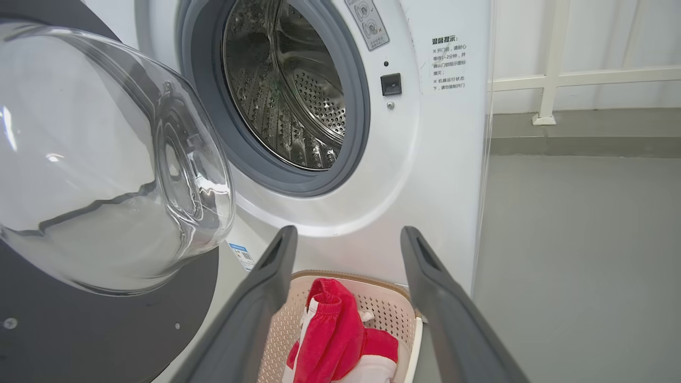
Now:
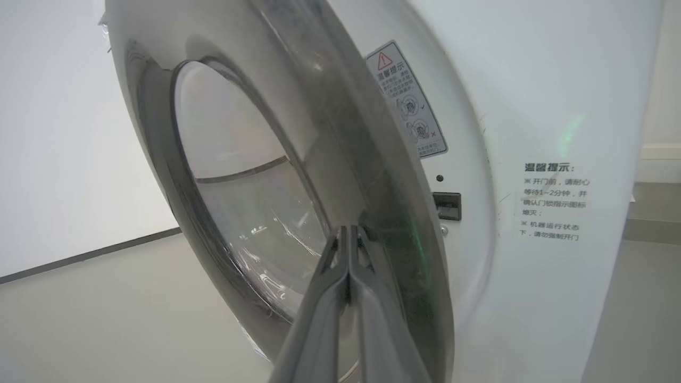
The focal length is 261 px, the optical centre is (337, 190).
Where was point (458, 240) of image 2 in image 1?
[401, 109]
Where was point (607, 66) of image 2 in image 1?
out of view
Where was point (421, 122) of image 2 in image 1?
[371, 21]
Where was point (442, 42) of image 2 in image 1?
out of view
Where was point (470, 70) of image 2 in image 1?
out of view
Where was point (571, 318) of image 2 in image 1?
[465, 141]
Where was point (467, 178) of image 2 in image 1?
[403, 60]
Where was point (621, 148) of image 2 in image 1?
[479, 21]
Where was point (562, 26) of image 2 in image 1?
out of view
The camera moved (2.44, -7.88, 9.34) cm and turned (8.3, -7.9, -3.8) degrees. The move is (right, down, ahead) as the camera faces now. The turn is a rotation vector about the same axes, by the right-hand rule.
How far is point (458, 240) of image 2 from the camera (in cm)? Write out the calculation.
In image 1: (401, 109)
Lens distortion: small
With the camera's turn undone = (401, 109) rotated by (-8.3, 7.9, 3.8) degrees = (442, 152)
Shift in y = 152 - 240 = -88 px
Pixels from centre = 152 - 190 = -38 px
Depth = (focal length × move down - pixels from centre × move ahead) / shift = (261 × (-7.88) - (-38) × 9.34) / (-88) = (-2056.68 - (-354.92)) / (-88) = -1701.76 / (-88) = 19.3 cm
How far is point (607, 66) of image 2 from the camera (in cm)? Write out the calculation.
In image 1: out of view, so can't triangulate
Depth ≈ 10.1 cm
